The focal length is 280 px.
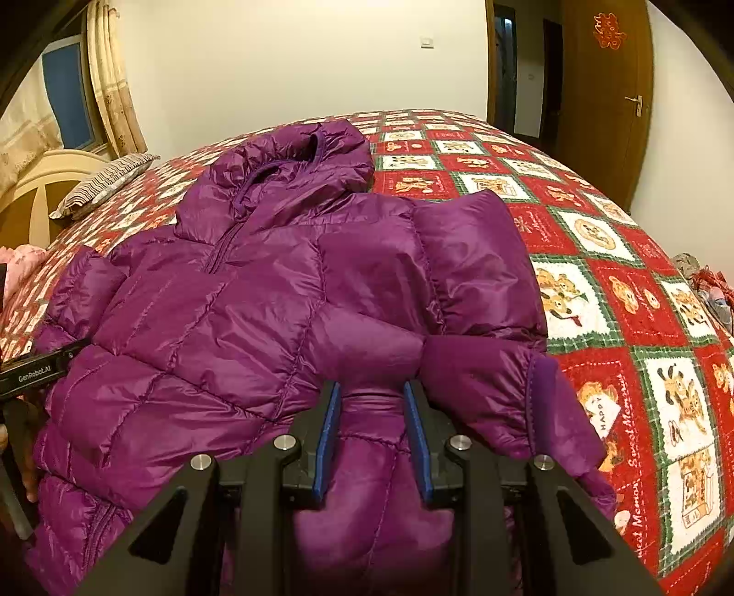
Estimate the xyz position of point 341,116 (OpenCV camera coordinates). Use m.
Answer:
(-0.109, -0.750, 0.865)

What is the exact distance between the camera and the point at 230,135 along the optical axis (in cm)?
156.8

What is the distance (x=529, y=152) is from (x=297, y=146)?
42.9 centimetres

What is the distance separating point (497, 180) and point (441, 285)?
26.8cm

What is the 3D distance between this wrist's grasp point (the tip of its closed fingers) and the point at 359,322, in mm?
34

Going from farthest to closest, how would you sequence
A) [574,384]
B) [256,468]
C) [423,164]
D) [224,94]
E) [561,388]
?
[224,94]
[423,164]
[574,384]
[561,388]
[256,468]

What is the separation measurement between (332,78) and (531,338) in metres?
2.04

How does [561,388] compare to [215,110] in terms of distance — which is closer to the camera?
[561,388]

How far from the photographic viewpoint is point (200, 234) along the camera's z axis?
22.6cm

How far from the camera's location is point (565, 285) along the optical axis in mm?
168

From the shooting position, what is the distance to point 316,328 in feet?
0.43

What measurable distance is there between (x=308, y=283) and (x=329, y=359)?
4.6 centimetres

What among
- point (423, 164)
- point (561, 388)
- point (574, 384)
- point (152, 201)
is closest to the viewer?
point (561, 388)

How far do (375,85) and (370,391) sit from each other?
2035 millimetres

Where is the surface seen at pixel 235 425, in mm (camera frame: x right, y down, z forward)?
(-64, 52, 115)

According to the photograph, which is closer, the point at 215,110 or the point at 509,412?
the point at 509,412

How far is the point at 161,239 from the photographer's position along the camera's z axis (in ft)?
0.76

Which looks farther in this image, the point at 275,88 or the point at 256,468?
the point at 275,88

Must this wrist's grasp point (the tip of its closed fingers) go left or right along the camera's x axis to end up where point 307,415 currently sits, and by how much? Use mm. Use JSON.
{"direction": "left", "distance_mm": 22}

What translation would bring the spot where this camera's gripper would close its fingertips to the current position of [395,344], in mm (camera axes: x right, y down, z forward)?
(10, -24, -4)

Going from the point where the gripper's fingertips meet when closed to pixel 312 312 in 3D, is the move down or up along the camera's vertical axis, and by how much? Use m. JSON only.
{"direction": "up", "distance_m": 0.038}

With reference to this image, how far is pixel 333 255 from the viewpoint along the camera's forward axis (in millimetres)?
151

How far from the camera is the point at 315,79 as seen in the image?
135.6 centimetres

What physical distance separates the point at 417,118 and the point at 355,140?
0.50 metres

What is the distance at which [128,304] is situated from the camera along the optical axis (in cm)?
16.9

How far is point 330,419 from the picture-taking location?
0.09 metres

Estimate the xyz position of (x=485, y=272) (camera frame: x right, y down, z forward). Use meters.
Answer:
(0.053, -0.020, 0.122)
